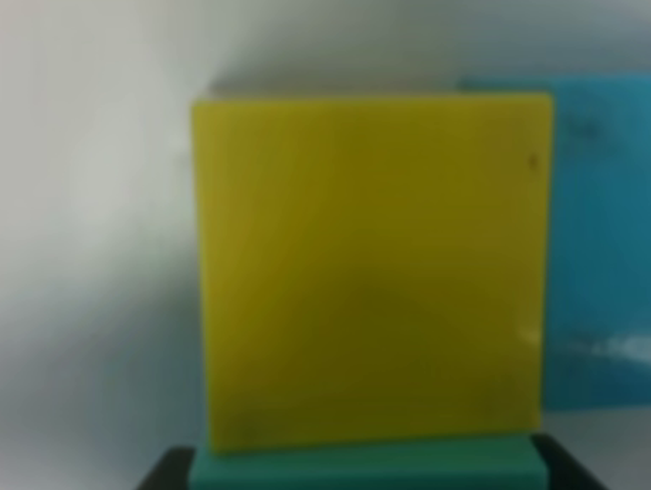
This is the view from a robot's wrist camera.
Q1. What's the camera depth reading for the spot at (10, 345), in inches? A rough figure will do. Tell me briefly.
A1. 6 inches.

Q2. Which is nearer to us in this shot, the matte yellow cube near (369, 271) or the spot at (627, 0)? Tell me briefly.
A2. The matte yellow cube near (369, 271) is closest.

Q3. How much distance separates the camera from the spot at (285, 36), in inches? A rough figure will do. Tell me briefly.
A3. Maybe 5 inches.

Q4. Say how far the spot at (627, 0) is from the spot at (238, 289). (in inches) A rough figure will do. Tell me briefly.
A4. The distance is about 3 inches.

